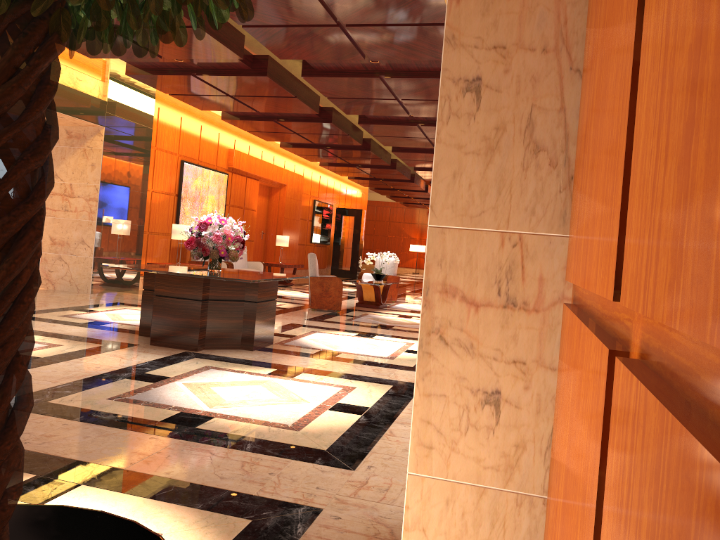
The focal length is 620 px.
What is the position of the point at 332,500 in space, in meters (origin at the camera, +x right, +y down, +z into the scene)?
(-0.12, 1.13, 2.76)

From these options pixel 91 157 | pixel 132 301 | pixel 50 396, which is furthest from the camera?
pixel 91 157

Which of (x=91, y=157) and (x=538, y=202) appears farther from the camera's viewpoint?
(x=91, y=157)

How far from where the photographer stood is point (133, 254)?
11210mm

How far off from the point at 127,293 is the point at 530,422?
10.3 m

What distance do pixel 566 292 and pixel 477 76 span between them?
21.6 inches

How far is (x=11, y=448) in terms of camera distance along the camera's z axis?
56cm

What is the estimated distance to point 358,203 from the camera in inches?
1027

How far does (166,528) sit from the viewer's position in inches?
93.3

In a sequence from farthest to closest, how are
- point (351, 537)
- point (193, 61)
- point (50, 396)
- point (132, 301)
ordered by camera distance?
point (132, 301) → point (193, 61) → point (50, 396) → point (351, 537)

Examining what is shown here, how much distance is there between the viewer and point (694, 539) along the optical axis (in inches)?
12.2

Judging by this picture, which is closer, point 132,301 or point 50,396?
point 50,396

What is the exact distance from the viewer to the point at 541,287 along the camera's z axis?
1.43 meters

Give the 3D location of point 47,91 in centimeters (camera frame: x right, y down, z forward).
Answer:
(-28, -14, 56)

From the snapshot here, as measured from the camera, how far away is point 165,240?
12275 mm

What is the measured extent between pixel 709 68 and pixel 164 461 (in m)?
3.16

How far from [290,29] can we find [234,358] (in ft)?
10.9

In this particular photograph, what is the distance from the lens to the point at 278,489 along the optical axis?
2.83 meters

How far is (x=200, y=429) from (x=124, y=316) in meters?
4.84

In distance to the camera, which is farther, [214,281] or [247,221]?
[247,221]

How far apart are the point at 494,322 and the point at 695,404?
107 centimetres

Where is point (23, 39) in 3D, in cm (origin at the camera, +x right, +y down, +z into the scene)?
(-29, -18, 53)

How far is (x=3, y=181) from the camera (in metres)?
0.54
